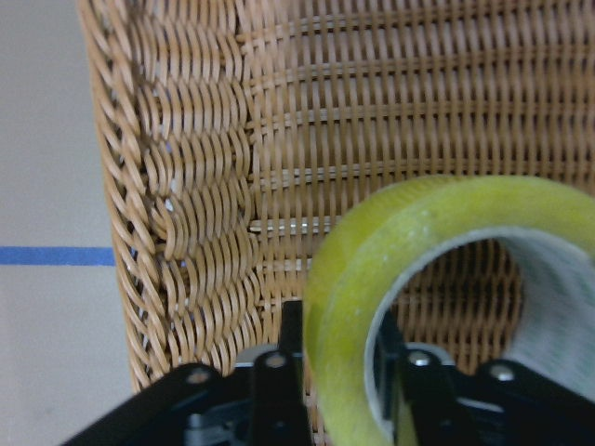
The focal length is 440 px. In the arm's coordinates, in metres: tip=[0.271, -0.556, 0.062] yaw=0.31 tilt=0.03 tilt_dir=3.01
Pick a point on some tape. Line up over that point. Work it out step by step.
Tape: pixel (418, 218)
Going straight down, the gripper lands at: (336, 327)
Error right in the image ~ 0.024 m
Error up in the image ~ 0.044 m
Image right, in the arm's axes = (cos(yaw), sin(yaw)) = (cos(0.31), sin(0.31)) = (0.952, 0.305)
Image up, in the arm's axes = (-sin(yaw), cos(yaw)) = (-0.305, 0.952)
Move = error right * image right + error up * image up = 0.024 * (0.952, 0.305) + 0.044 * (-0.305, 0.952) = (0.009, 0.049) m
Goal = tip + move = (0.271, -0.556) + (0.009, 0.049) = (0.280, -0.507) m
Distance to move = sqrt(0.009**2 + 0.049**2) = 0.050 m
Lined up before moving (within 0.02 m)? 0.050 >= 0.02, so no
